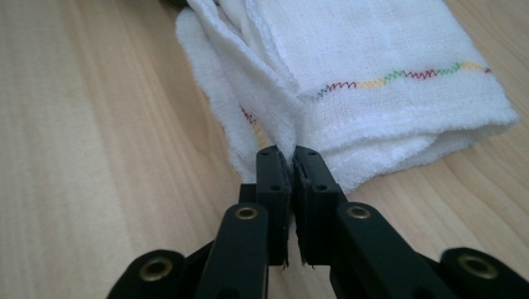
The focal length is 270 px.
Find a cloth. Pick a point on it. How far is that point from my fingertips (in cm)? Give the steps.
Where the fingertips would meet: pixel (285, 165), depth ≈ 11.2 cm
Cloth: pixel (353, 79), depth ≈ 12.0 cm
Forward = object depth − fingertip depth = 12.0 − 11.2 = 0.8 cm
Right of the fingertips ≈ 3.1 cm
Down from the fingertips ≈ -3.8 cm
Total distance = √(forward² + right² + down²) = √(0.8² + 3.1² + (-3.8)²) = 5.0 cm
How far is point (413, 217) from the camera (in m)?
0.122
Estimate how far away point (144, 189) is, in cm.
11.1
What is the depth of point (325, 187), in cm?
7.5
